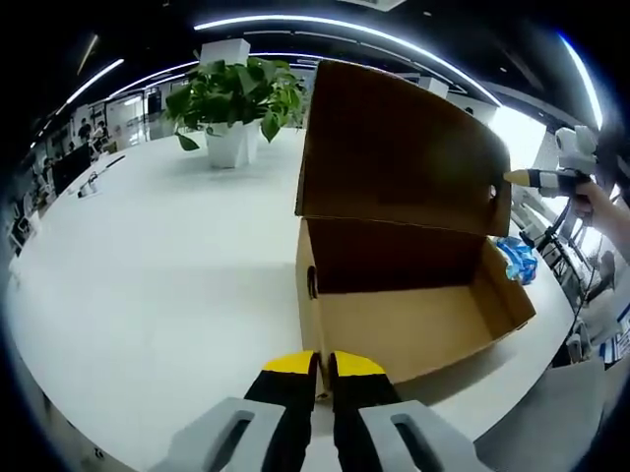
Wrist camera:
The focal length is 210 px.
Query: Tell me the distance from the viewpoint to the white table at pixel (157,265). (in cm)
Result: 22.4 cm.
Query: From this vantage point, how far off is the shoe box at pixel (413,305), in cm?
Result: 24.3 cm.
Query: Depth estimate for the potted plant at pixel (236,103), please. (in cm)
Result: 30.7 cm.
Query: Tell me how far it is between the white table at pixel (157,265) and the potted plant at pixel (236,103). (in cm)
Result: 33.9 cm.
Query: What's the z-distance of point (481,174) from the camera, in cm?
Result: 19.3 cm.
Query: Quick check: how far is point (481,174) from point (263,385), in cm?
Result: 30.1 cm.
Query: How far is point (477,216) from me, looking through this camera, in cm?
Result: 22.6 cm.
